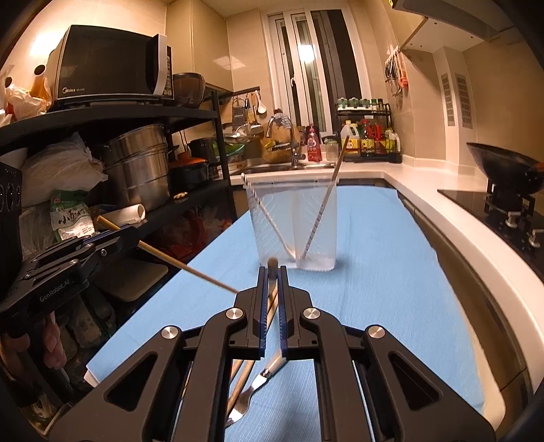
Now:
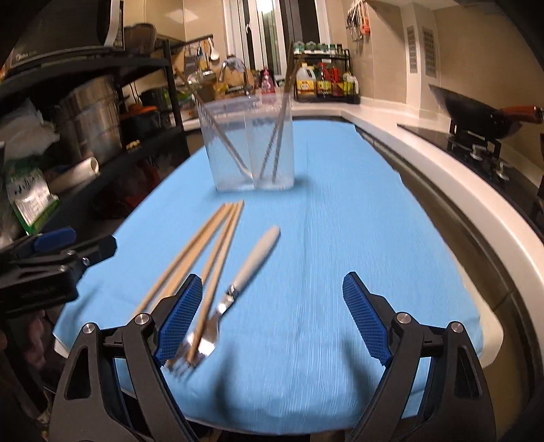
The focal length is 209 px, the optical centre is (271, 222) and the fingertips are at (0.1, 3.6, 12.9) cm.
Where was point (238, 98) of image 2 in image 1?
[284, 171]
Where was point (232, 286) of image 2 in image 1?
[266, 369]
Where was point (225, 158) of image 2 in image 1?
[270, 231]
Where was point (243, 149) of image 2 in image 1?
[288, 226]
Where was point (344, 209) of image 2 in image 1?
[379, 296]
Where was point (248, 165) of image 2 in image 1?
[291, 243]
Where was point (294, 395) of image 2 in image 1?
out of view
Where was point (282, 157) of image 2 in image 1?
[325, 240]
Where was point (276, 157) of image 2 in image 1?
[320, 240]
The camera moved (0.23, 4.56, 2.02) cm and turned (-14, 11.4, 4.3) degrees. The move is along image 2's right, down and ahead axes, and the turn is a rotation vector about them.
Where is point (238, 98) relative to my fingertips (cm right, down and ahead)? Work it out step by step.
In image 1: (284, 171)
Lens distortion: too large to triangulate
Estimated depth ~ 26.6 cm
Right of the camera ~ -4.9 cm
Down from the camera ~ -18.3 cm
From the fingertips = (right, down, depth) - fingertips = (-4.9, -18.3, 26.6) - (0.1, 3.6, 12.9) = (-5.0, -21.9, 13.7) cm
Is that point where the fingertips would close? no
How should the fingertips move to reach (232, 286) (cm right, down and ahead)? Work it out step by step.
In image 1: (266, 369)
Lens distortion: too large to triangulate
Estimated depth ~ 18.6 cm
Right of the camera ~ -3.7 cm
Down from the camera ~ 5.9 cm
From the fingertips = (right, down, depth) - fingertips = (-3.7, 5.9, 18.6) - (0.1, 3.6, 12.9) = (-3.8, 2.3, 5.7) cm
Is that point where the fingertips would close? no
